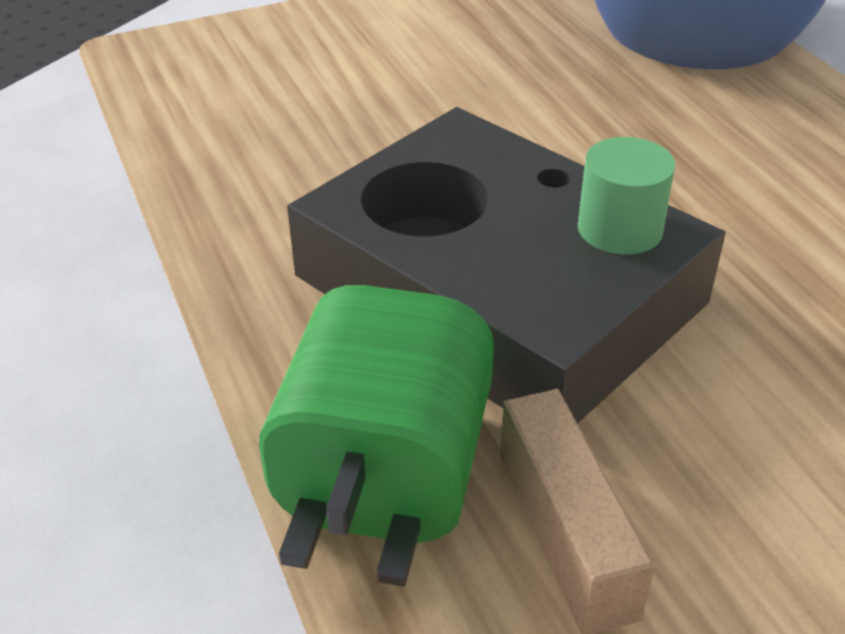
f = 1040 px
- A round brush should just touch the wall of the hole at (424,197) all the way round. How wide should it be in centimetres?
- Around 3.7 centimeters.
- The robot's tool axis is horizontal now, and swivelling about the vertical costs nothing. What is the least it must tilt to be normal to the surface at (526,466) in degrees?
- Around 0 degrees.
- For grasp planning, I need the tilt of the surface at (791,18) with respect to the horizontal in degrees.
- Around 75 degrees.
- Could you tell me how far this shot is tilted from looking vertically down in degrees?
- Around 48 degrees.
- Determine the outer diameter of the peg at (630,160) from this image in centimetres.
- Around 2.3 centimeters.
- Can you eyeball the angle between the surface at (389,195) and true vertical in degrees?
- Around 0 degrees.
